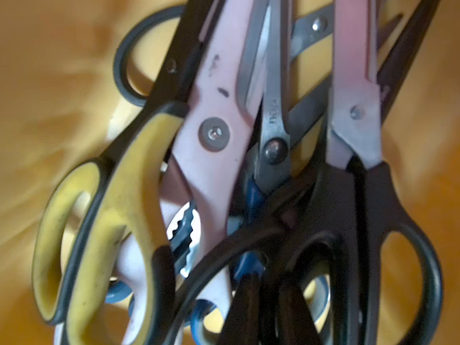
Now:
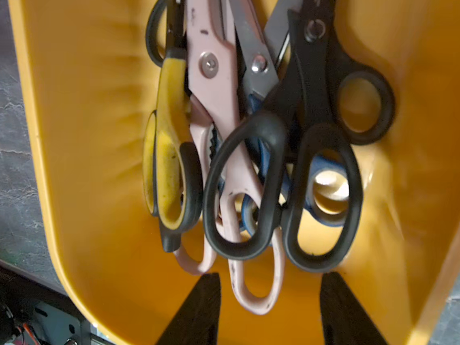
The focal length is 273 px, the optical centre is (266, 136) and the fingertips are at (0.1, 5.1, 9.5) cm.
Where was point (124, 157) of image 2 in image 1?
[15, 218]
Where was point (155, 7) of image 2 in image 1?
[148, 19]
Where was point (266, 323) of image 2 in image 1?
out of view
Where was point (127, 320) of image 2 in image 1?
out of view
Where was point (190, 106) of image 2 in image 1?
[163, 171]
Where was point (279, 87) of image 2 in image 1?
[300, 196]
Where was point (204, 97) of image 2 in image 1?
[191, 170]
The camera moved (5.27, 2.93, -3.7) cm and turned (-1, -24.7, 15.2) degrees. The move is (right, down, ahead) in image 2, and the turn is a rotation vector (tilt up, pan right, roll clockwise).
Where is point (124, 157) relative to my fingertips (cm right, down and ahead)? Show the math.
Same point in image 1: (15, 218)
Lens distortion: small
Corrected for the turn = (15, 218) rotated by (1, 24.7, -15.2) degrees = (199, 232)
Shift in x = 199 - 124 = 75 px
Pixels from centre = 199 - 266 = -67 px
Depth = (focal length · move right - pixels from centre · move ahead) / shift = (273 · 5.27 - (-67) · (-3.7)) / 75 = (1438.71 - 247.9) / 75 = 1190.81 / 75 = 15.9 cm
Right of the camera = (x - centre x) · depth / focal length = (124 - 266) · 15.9 / 273 = -8.3 cm
Down from the camera = (y - centre y) · depth / focal length = (157 - 136) · 15.9 / 273 = 1.2 cm
Offset = (right, down, depth) - fingertips = (-8.3, 1.2, 15.9) - (0.1, 5.1, 9.5) = (-8.4, -3.9, 6.4) cm
If I closed now, would that point be between the fingertips? no
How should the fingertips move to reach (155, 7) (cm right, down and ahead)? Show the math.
Same point in image 1: (148, 19)
Lens distortion: small
Corrected for the turn = (148, 19) rotated by (1, 24.7, -15.2) degrees = (247, 43)
Shift in x = 247 - 155 = 92 px
Pixels from centre = 247 - 266 = -19 px
Depth = (focal length · move right - pixels from centre · move ahead) / shift = (273 · 5.27 - (-19) · (-3.7)) / 92 = (1438.71 - 70.3) / 92 = 1368.41 / 92 = 14.9 cm
Right of the camera ≈ -6.1 cm
Down from the camera ≈ -6.6 cm
Offset = (right, down, depth) - fingertips = (-6.1, -6.6, 14.9) - (0.1, 5.1, 9.5) = (-6.2, -11.7, 5.4) cm
If I closed now, would that point be between the fingertips? no
